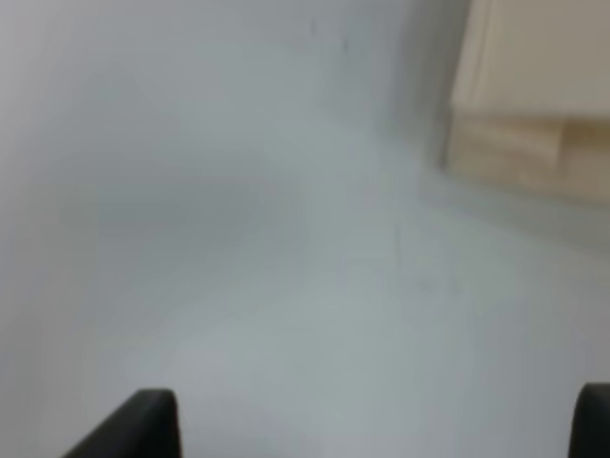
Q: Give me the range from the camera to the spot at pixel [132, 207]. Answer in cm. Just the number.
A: 41.9
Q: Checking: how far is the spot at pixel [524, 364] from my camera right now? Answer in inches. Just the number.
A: 14.5
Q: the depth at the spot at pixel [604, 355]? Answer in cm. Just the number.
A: 36.9
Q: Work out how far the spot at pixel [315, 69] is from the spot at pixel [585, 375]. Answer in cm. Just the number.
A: 22.4
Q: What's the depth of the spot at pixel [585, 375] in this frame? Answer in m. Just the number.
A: 0.365
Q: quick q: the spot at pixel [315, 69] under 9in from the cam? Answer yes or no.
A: no
